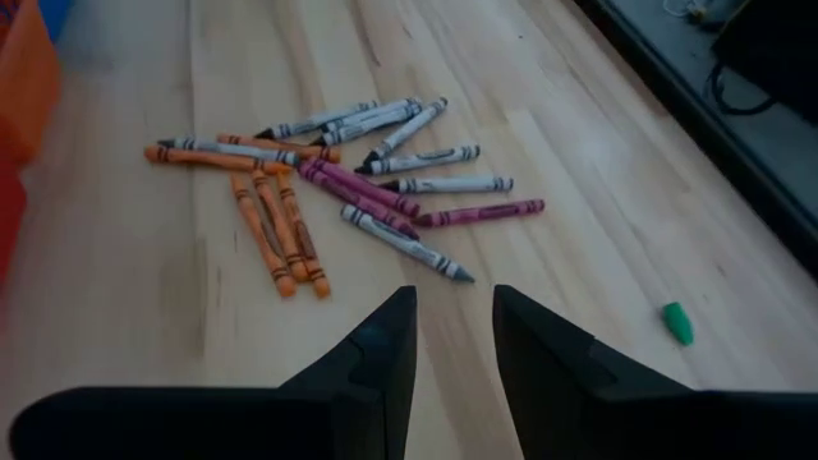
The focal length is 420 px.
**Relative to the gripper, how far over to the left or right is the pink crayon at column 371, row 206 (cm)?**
Left: 3.7 cm.

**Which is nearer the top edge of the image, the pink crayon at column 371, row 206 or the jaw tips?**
The pink crayon at column 371, row 206.

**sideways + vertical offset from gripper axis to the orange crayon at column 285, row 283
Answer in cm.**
Left: 8.0 cm, down: 4.9 cm.

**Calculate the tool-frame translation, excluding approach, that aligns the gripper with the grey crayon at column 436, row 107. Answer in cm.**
Right: 0.7 cm, up: 3.2 cm.

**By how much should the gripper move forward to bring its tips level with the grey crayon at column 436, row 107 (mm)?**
241 mm.

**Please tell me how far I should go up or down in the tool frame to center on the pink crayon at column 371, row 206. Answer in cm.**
Down: 2.1 cm.

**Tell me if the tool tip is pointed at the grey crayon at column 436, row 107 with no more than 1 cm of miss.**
Nope.

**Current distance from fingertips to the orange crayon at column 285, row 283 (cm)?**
14.1 cm.

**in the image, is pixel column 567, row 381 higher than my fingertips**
Nope.

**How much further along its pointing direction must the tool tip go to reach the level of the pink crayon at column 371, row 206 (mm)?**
154 mm.

